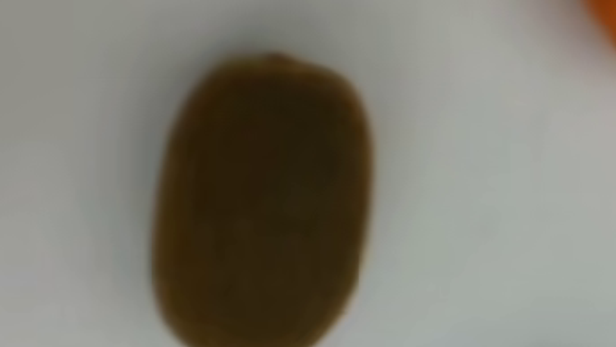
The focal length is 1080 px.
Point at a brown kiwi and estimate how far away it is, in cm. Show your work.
Pixel: (266, 172)
Opposite edges: (160, 197), (367, 223)
Span in pixels = √((367 − 160)² + (223 − 197)²) = 209 px
Physical span ≈ 4.6 cm
Distance = focal length × physical span / span in pixels = 1080 × 4.6 / 209 = 23.8 cm
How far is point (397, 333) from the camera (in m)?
0.29
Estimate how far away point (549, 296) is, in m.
0.30
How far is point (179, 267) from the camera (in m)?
0.24
